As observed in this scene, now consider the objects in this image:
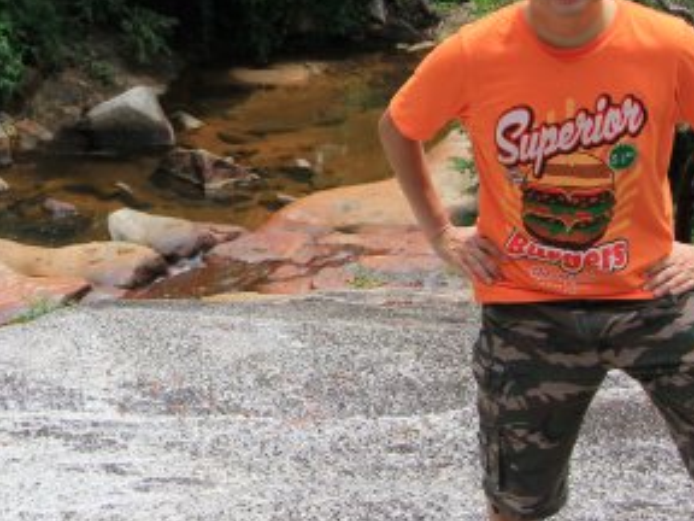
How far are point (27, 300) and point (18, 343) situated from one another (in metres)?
3.05

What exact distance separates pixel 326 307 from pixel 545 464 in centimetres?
533

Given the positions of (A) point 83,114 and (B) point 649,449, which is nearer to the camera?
(B) point 649,449

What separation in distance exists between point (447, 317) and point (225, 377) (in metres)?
2.17

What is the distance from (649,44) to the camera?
2652 mm

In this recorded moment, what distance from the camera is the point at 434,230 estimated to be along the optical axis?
2.89 m

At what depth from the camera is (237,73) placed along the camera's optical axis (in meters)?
20.4

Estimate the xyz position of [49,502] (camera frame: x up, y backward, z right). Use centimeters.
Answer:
(-77, -415, -95)

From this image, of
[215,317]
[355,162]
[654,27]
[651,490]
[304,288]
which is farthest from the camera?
[355,162]

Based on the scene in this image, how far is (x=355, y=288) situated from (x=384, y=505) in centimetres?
537

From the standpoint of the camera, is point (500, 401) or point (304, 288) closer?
point (500, 401)

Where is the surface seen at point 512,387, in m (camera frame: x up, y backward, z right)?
(-0.25, -2.79, 0.33)

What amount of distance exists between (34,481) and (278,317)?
310 centimetres

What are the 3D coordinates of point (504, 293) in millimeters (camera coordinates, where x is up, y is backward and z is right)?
(-62, -2747, 315)

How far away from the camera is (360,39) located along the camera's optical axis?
2258 centimetres

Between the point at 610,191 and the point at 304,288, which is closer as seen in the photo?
the point at 610,191

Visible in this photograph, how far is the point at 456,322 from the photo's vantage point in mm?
7536

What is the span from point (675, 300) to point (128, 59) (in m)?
16.8

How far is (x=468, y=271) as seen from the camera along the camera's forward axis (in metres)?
2.79

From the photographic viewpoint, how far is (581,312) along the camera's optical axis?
8.89 ft

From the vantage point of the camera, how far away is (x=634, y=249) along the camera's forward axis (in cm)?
269

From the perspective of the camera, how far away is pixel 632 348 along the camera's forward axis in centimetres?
271

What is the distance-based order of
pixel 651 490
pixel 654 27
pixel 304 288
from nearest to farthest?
pixel 654 27 → pixel 651 490 → pixel 304 288
